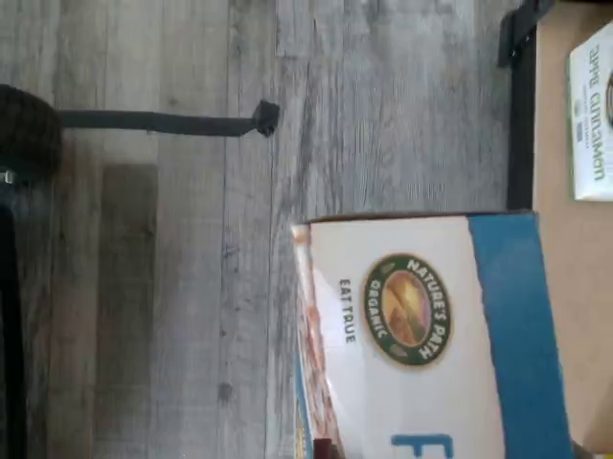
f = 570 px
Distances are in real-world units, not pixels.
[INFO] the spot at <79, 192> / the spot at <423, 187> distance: 342 mm
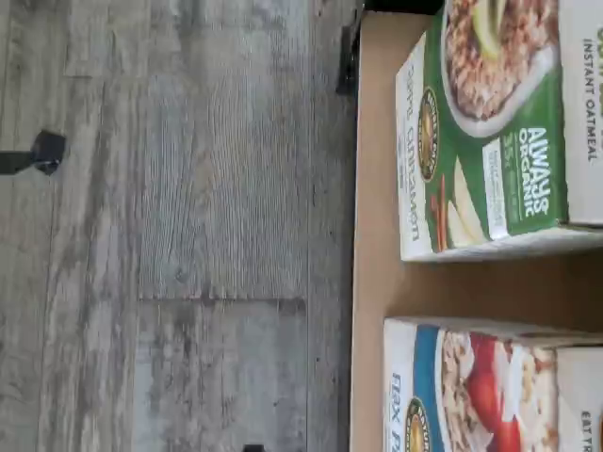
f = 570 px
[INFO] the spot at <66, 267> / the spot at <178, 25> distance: 219 mm
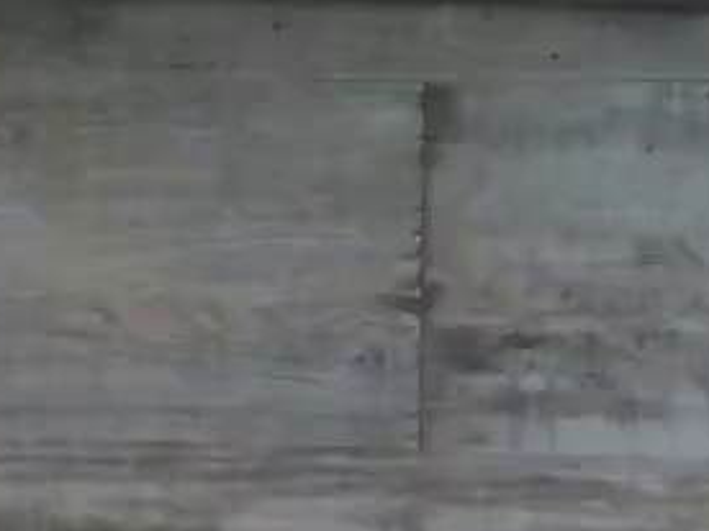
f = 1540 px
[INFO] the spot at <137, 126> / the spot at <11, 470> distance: 133 mm
